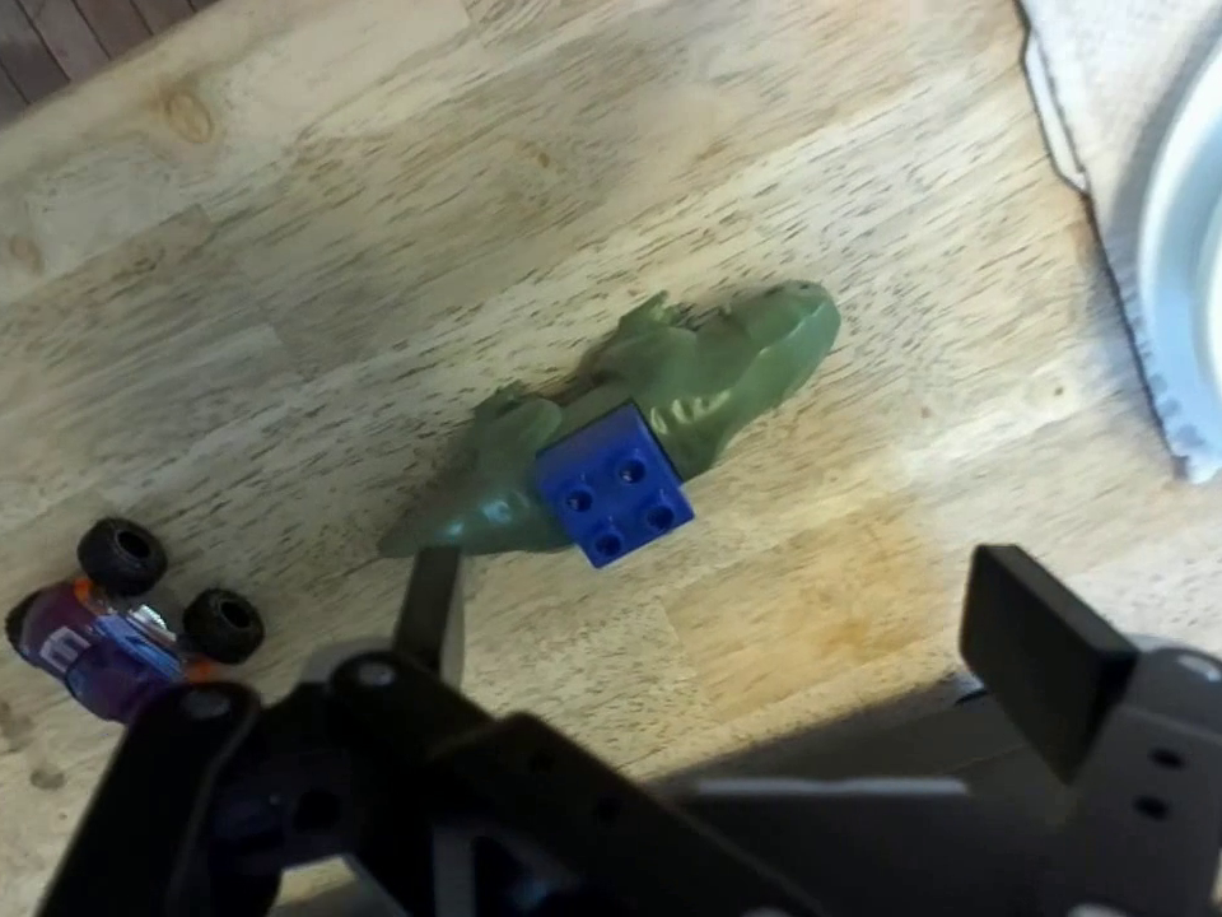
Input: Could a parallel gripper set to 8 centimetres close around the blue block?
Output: yep
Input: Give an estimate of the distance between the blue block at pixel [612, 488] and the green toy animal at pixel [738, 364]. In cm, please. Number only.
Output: 5.3
